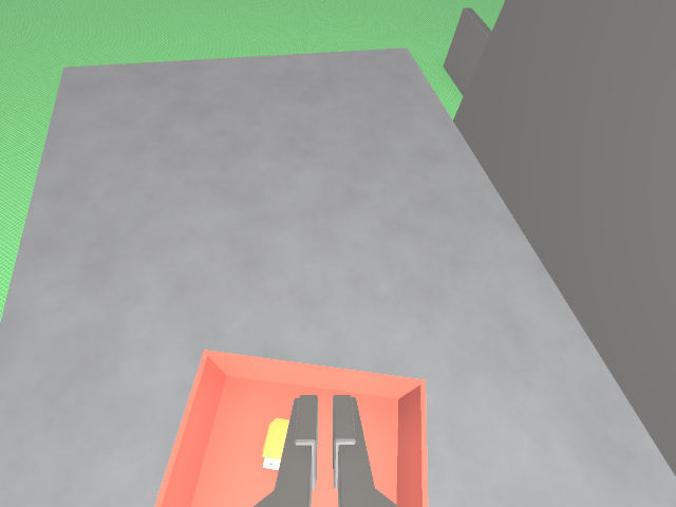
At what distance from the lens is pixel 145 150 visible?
1.508 ft

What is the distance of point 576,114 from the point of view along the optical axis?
0.54m

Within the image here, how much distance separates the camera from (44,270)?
1.182 ft

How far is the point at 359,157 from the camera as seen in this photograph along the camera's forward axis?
486 mm

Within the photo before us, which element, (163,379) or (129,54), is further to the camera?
(129,54)

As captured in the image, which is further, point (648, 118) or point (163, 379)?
point (648, 118)

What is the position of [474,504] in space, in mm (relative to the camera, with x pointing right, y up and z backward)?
(114, -210, -285)

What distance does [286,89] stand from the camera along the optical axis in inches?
21.79

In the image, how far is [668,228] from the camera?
1.442 ft

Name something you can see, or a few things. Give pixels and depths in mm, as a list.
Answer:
- bin (266, 393): 314 mm
- plug (275, 443): 286 mm

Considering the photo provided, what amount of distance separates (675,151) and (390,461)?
493 millimetres

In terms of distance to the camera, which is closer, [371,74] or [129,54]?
[371,74]

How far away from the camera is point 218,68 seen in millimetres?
568

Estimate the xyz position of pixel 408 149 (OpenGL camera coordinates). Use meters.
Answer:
(0.104, 0.153, -0.503)

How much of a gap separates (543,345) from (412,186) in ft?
0.81

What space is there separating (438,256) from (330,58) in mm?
425

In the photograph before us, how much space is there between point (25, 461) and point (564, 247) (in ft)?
2.45

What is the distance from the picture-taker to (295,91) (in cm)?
55.3
